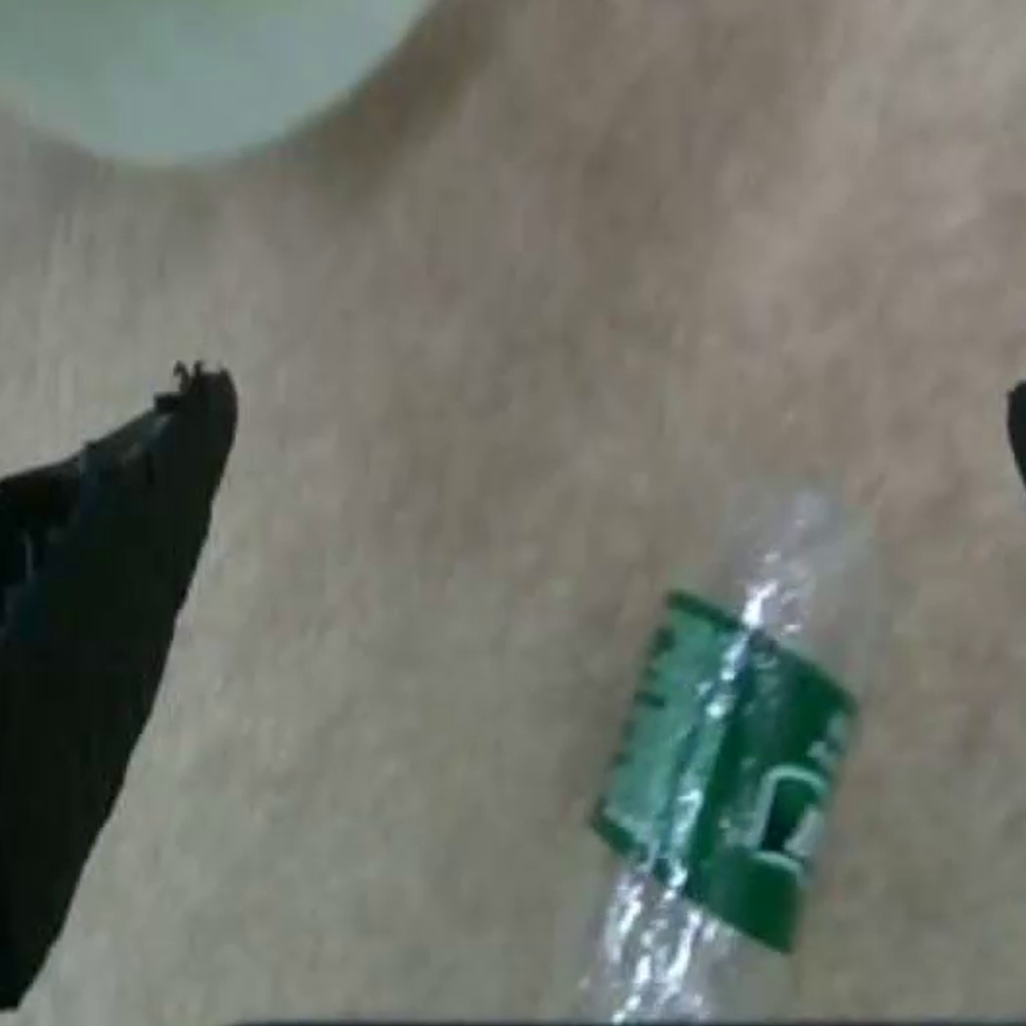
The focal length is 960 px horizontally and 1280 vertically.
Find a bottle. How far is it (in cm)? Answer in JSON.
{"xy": [717, 768], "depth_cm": 24.5}
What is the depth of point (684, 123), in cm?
36.8
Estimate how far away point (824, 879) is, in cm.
28.5
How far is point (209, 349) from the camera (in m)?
0.37
